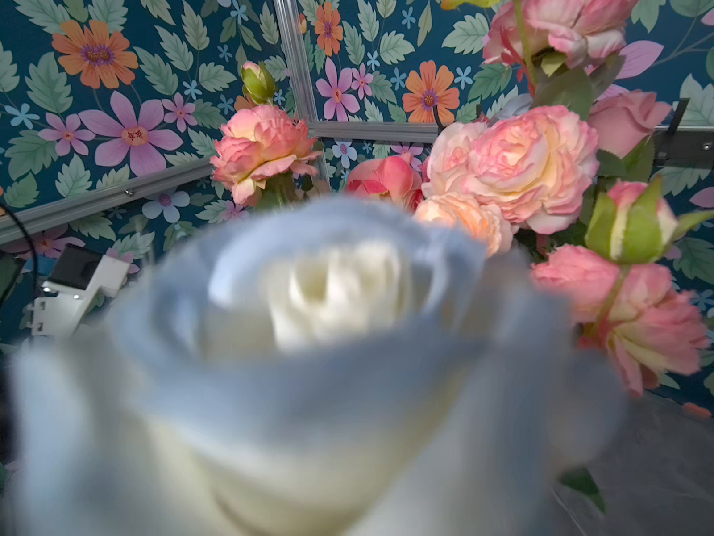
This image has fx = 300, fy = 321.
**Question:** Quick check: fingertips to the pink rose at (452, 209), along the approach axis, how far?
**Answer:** 123 mm

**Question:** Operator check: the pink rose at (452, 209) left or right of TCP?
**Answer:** Right

